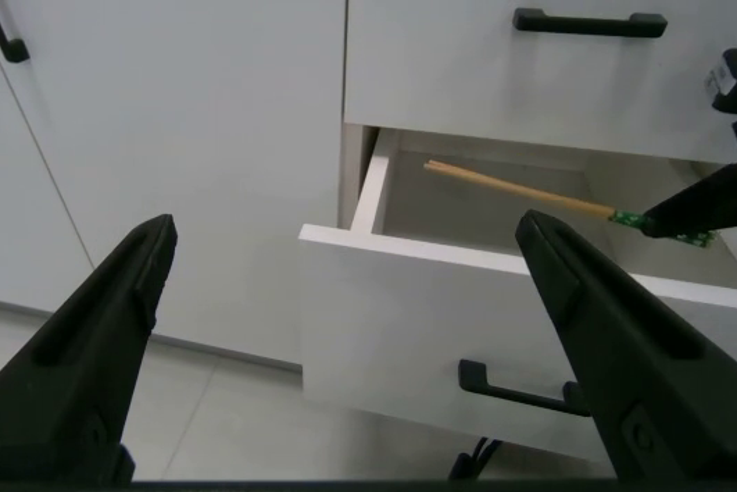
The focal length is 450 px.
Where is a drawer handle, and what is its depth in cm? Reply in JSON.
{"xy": [644, 25], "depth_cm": 33.0}
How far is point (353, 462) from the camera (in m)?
0.72
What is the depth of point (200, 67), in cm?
44.9
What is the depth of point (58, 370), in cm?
7.7
